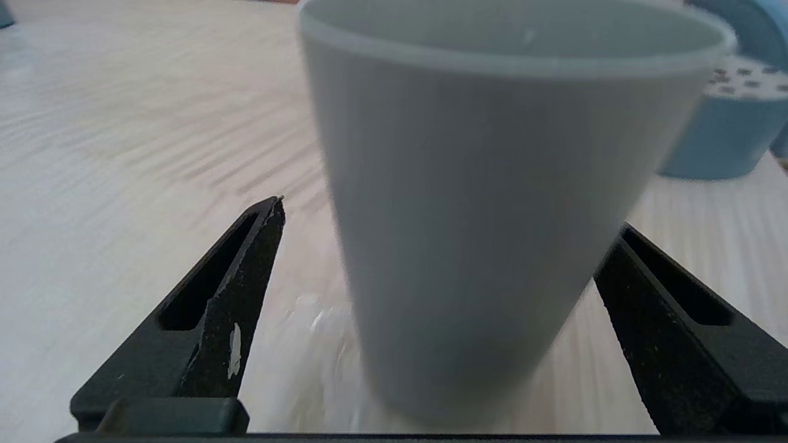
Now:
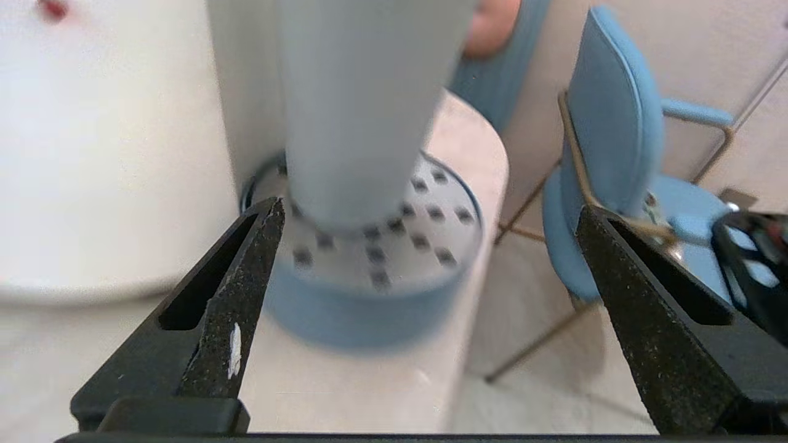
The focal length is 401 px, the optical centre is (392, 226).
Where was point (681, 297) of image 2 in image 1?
on the gripper
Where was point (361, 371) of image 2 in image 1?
[693, 189]
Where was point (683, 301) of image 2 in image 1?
on the gripper
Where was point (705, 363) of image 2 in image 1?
on the gripper
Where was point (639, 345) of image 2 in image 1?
on the gripper
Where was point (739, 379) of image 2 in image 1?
on the gripper
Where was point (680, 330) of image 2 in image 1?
on the gripper
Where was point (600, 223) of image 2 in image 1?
on the gripper
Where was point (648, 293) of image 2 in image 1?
on the gripper
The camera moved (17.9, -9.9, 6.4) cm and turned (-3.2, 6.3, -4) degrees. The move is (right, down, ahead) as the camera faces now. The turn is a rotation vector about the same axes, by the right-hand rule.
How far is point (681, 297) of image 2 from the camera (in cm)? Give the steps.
Same point in image 1: it moves with the camera, so can't triangulate
Depth by eye: about 8.7 cm
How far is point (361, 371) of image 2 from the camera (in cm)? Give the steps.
Same point in image 1: (693, 189)
Lens distortion: small
With the camera's turn undone = (693, 189) rotated by (3.2, -6.3, 4) degrees = (633, 188)
Parallax in x = 633 - 361 = 272 px
Pixels from centre = 633 - 392 = 241 px
Depth = (focal length * move right - pixels from centre * move ahead) / parallax = (401 * 17.9 - 241 * 6.4) / 272 = (7177.9 - 1542.4) / 272 = 5635.5 / 272 = 20.7 cm
